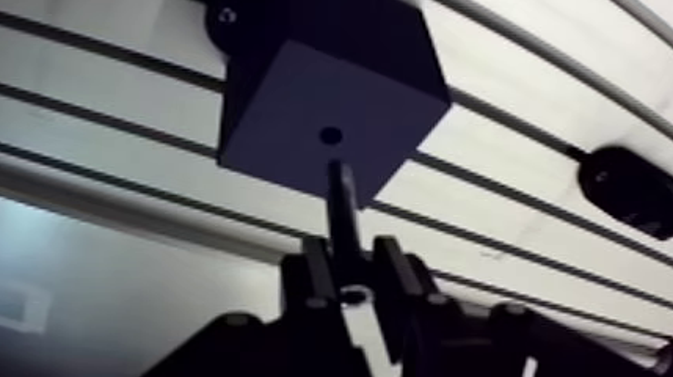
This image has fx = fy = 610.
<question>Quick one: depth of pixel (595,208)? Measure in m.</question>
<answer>0.413 m</answer>
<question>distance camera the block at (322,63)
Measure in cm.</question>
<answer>22.2 cm</answer>
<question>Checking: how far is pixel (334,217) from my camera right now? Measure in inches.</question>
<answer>7.4 in</answer>
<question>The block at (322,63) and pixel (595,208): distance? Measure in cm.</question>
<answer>28.0 cm</answer>
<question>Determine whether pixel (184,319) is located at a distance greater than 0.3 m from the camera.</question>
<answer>yes</answer>
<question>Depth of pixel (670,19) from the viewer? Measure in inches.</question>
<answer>11.4 in</answer>
